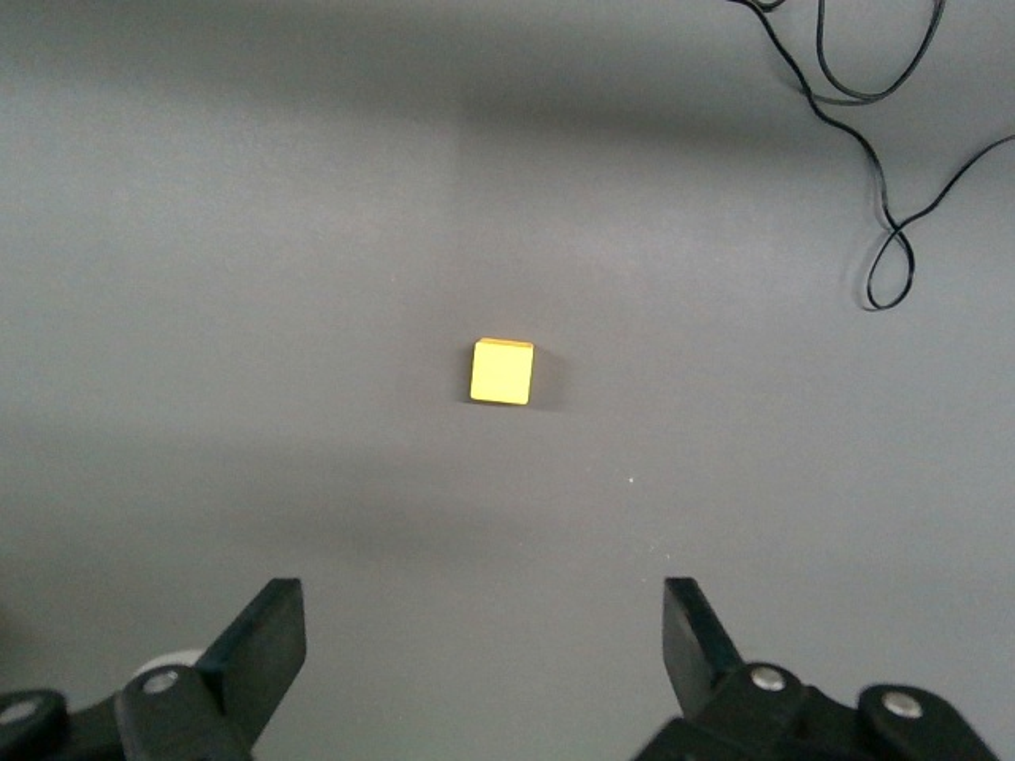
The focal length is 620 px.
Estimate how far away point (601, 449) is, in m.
0.590
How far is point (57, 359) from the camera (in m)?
0.597
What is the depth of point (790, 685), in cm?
10.2
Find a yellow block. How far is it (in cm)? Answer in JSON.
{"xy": [501, 363], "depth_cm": 53.0}
